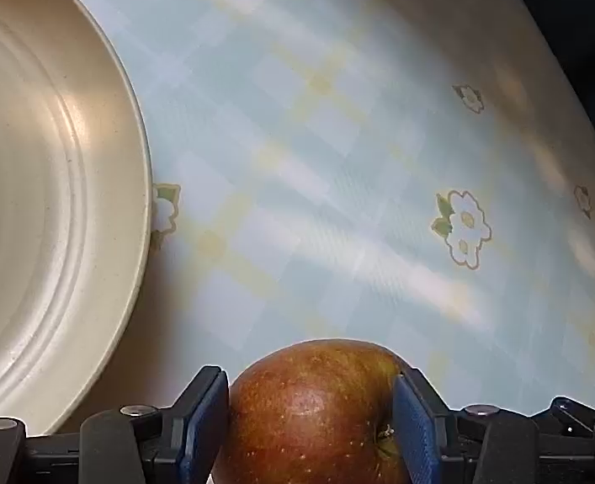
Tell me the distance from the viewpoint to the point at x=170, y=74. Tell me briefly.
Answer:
Looks like 23.6 centimeters.
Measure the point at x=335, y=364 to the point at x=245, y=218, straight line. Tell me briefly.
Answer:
That's roughly 9.4 centimeters.
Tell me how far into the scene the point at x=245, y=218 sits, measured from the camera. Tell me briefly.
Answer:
22.9 centimeters, roughly.
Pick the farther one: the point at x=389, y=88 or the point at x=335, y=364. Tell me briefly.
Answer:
the point at x=389, y=88
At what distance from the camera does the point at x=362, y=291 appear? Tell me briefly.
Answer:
About 24.7 centimeters.
